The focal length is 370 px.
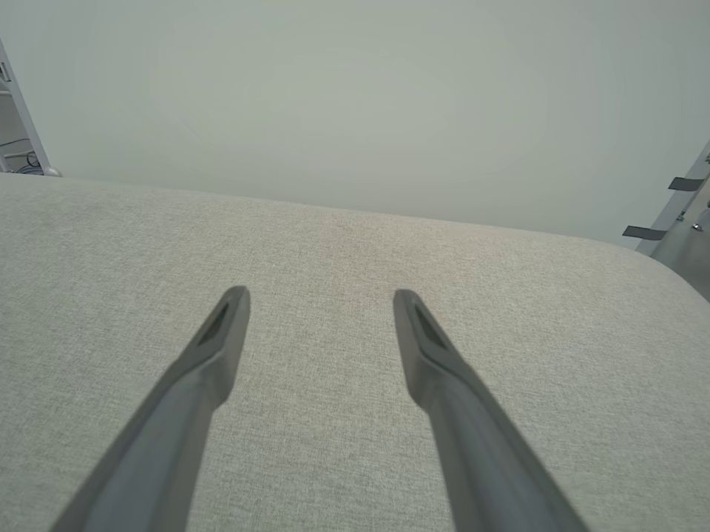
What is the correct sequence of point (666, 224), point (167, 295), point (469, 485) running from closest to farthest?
point (469, 485)
point (167, 295)
point (666, 224)

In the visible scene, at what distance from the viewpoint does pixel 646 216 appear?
64.5cm

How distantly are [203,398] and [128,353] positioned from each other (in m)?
0.212

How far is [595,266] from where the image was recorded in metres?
0.419

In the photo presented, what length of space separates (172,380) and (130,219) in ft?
1.219

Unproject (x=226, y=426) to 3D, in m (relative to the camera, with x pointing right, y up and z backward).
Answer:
(-0.077, -0.097, -0.211)

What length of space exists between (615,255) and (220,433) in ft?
1.538

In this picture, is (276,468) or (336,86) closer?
(276,468)

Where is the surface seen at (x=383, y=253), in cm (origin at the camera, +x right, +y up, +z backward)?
(2.8, 1.2, -37.4)

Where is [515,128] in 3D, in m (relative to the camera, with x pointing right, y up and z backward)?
(0.240, 0.206, -0.576)

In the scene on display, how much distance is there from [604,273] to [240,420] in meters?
0.389

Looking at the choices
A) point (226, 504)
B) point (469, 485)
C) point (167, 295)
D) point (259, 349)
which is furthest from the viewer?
point (167, 295)

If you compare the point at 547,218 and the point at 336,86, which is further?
the point at 547,218

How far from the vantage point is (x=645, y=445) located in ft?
0.818

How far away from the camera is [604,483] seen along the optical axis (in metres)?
0.225

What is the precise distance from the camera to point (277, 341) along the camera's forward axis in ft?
0.867

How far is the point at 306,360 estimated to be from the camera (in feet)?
0.839

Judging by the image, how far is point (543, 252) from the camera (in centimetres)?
42.6

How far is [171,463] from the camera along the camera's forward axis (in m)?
0.057

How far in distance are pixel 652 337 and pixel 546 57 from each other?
15.18 inches

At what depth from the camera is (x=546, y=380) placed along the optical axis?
276 mm

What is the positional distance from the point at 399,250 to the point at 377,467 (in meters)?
0.223
